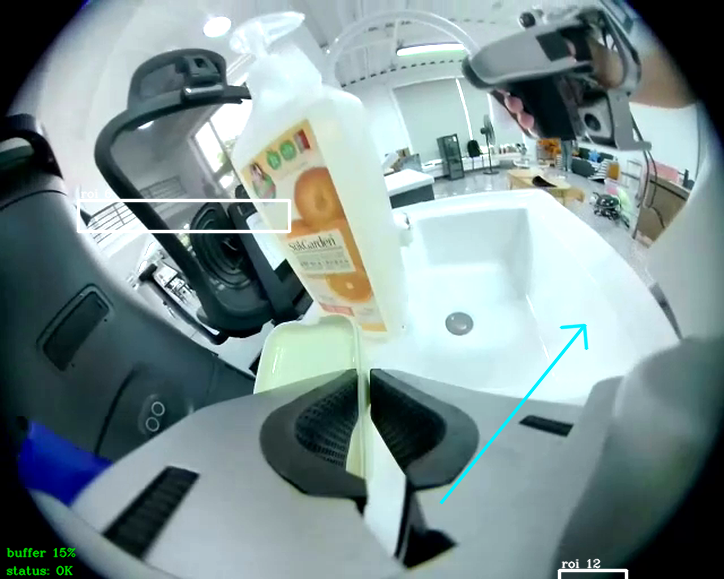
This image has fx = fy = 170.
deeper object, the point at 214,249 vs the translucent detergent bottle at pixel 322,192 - the point at 214,249
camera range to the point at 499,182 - 2.541 meters
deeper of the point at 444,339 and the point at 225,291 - the point at 225,291
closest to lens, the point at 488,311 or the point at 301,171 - the point at 301,171
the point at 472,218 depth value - 0.337 meters
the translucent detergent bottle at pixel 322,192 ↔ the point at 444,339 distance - 0.321 meters
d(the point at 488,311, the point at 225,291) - 0.663 meters
